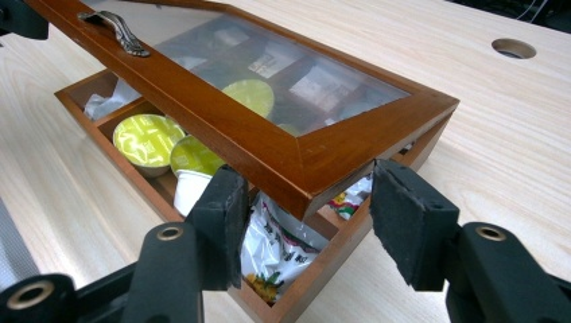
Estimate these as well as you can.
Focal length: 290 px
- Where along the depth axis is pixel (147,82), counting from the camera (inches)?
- 4.4 inches
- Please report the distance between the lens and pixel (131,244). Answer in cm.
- 21.2 centimetres
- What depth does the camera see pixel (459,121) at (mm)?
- 286 millimetres
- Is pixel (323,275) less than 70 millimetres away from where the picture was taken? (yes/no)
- no
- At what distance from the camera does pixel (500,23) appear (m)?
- 0.411 metres
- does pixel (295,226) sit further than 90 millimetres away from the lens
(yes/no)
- yes
